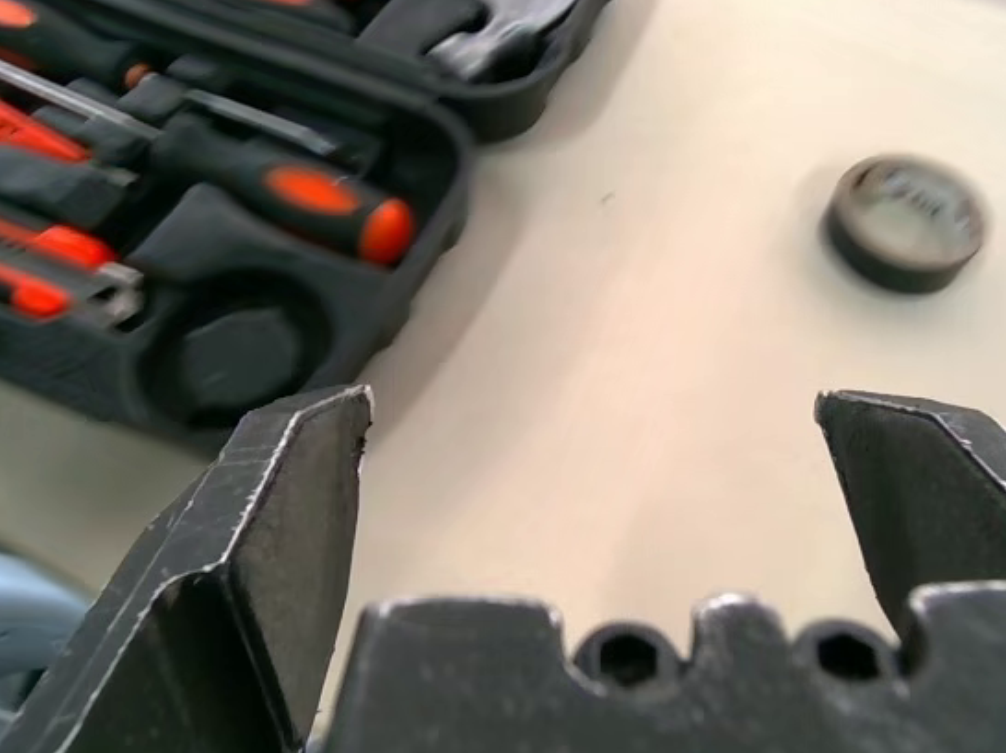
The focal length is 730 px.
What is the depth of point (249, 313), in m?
0.23
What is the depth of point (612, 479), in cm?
21.8
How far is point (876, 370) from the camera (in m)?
0.24
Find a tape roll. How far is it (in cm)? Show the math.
Position in the image: (907, 223)
Edge pixels: (848, 169), (960, 271)
Size in pixels = sqrt((960 - 848)^2 + (271 - 169)^2) = 151 px
Actual size: about 5.3 cm
Distance from the camera = focal length * actual size / size in pixels = 730 * 5.3 / 151 = 25.6 cm
